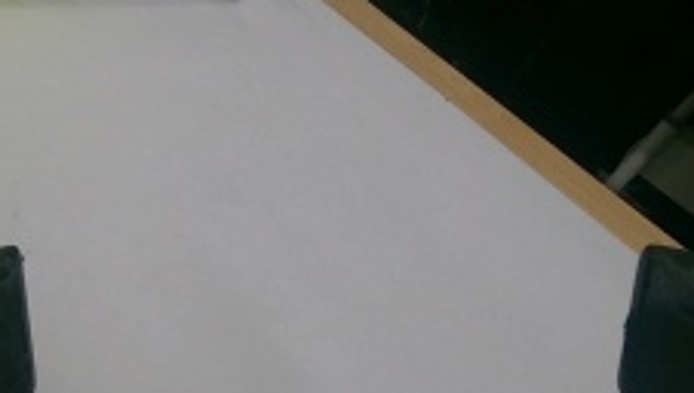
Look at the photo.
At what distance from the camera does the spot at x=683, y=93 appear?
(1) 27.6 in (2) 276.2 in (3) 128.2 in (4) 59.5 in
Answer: 4
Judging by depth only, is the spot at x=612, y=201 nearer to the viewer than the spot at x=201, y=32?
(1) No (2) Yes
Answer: 1
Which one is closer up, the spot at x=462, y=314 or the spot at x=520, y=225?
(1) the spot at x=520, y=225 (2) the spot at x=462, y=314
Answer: 2
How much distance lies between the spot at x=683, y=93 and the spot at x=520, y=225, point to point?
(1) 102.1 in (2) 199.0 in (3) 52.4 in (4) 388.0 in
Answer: 3
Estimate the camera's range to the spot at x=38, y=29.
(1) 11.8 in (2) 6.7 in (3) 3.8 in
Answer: 1
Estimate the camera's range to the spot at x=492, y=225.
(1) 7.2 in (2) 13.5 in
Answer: 2
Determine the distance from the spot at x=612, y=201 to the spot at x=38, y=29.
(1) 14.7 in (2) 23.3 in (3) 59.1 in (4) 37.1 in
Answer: 1
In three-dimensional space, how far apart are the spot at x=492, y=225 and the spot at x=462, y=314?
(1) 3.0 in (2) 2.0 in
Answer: 1
